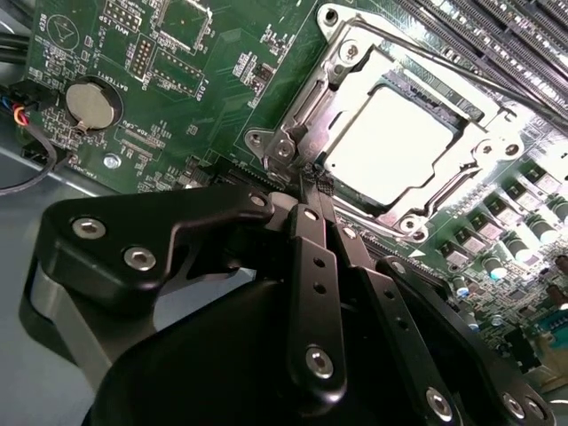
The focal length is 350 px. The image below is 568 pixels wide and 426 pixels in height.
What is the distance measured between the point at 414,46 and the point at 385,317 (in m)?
0.10

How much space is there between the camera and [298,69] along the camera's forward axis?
0.14m

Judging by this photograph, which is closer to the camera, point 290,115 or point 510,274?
point 290,115

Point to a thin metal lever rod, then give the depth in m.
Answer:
(444, 65), 0.130 m

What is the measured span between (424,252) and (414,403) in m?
0.13

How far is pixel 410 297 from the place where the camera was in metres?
0.11

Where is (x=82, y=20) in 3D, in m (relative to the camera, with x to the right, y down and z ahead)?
(-0.076, -0.072, 0.132)

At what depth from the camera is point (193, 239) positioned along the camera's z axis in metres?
0.09

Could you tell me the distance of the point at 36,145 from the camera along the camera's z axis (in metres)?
0.16

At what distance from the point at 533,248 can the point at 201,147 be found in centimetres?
17.0

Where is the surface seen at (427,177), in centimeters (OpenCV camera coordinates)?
(6.3, -1.4, 15.2)

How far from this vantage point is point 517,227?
17.1 cm

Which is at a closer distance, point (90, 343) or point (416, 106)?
point (90, 343)

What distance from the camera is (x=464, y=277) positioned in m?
0.19

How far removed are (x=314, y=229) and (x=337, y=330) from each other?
4.5 cm

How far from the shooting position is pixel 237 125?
5.95 inches

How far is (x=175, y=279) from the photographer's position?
92mm

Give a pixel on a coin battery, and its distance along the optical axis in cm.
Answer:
(91, 105), 14.4 cm

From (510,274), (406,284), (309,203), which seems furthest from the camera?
(510,274)

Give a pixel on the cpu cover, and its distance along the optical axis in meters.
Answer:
(306,103), 0.137 meters
